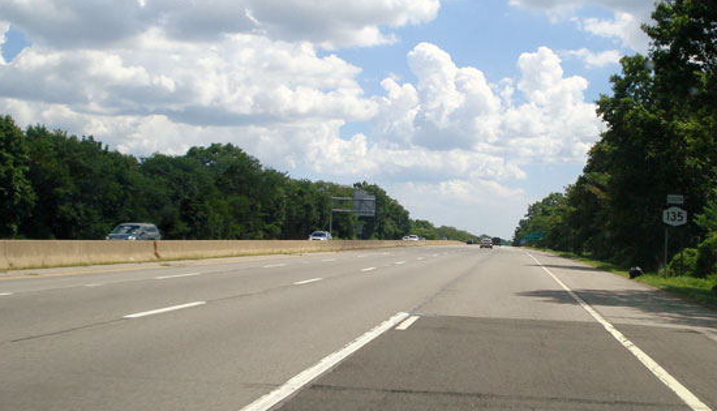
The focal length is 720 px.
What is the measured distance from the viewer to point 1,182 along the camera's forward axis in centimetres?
7043

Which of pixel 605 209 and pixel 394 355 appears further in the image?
pixel 605 209

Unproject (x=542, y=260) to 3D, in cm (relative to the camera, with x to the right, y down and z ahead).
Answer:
(1376, 409, 5352)

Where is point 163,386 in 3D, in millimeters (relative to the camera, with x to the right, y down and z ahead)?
(-1878, 1745, 6863)

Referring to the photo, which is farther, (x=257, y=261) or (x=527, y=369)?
(x=257, y=261)

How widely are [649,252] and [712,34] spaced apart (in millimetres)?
23803

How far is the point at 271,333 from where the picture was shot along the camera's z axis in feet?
34.0

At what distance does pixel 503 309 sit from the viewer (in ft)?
47.9

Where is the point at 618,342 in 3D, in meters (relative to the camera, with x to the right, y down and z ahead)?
(3.83, 2.02, 10.58)

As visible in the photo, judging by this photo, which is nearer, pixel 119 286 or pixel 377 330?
pixel 377 330

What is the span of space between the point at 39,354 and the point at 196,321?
3.26m

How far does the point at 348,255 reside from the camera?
50.0 m

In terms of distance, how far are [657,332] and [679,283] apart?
686 inches

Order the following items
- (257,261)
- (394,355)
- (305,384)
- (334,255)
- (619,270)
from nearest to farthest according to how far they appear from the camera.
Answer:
(305,384), (394,355), (257,261), (619,270), (334,255)

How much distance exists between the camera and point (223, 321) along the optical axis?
37.8 ft

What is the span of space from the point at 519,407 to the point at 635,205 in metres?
35.9

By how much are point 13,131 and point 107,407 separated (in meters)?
77.0

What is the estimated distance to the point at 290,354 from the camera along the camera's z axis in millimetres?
8707

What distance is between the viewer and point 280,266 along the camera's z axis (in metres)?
29.5

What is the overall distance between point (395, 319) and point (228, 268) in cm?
1629

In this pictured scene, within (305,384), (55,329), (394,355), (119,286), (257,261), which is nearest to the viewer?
(305,384)

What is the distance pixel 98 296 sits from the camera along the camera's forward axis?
14844mm

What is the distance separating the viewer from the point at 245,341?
9605mm
